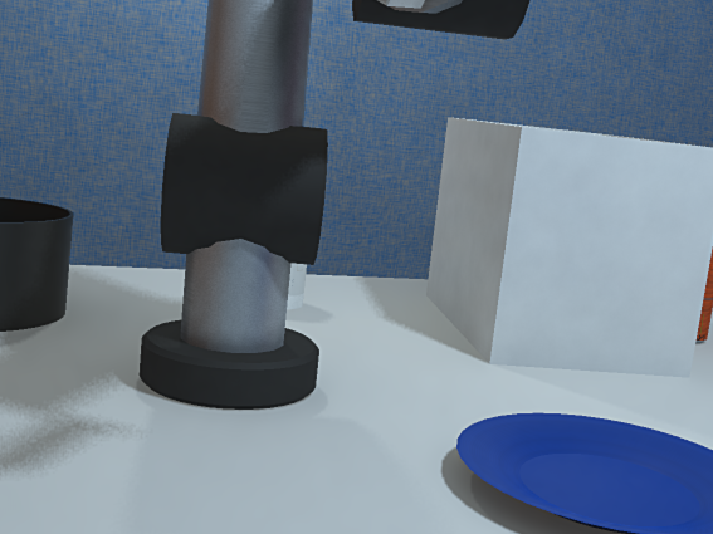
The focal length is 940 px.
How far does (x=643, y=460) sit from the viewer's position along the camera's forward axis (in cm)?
64.1

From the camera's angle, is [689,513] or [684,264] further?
[684,264]

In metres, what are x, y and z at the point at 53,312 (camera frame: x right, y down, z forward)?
(-0.274, 0.041, 0.853)

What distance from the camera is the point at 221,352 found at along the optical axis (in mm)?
691

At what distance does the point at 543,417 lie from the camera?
0.676 metres

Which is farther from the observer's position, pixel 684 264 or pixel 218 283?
pixel 684 264

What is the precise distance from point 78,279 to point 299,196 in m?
0.469

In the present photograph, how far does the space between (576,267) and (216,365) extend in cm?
36.9

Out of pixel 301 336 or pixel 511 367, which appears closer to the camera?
pixel 301 336

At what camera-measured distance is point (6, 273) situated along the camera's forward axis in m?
0.800

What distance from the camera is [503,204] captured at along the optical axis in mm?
871

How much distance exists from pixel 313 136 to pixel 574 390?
32.7 cm

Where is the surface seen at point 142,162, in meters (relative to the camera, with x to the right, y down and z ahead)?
(-0.315, -0.154, 1.390)

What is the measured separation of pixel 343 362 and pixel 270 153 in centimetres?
23.4

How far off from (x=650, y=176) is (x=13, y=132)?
890 millimetres

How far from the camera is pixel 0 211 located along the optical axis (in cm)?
93.7

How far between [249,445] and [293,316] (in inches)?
14.86

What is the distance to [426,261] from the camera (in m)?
1.574

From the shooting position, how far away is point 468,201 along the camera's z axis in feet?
3.279

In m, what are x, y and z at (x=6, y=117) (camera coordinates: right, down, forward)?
(-0.488, -0.209, 1.318)

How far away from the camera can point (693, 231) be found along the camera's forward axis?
874mm

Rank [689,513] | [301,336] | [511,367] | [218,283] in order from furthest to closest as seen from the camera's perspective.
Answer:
1. [511,367]
2. [301,336]
3. [218,283]
4. [689,513]

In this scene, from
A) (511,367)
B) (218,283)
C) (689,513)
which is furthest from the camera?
(511,367)
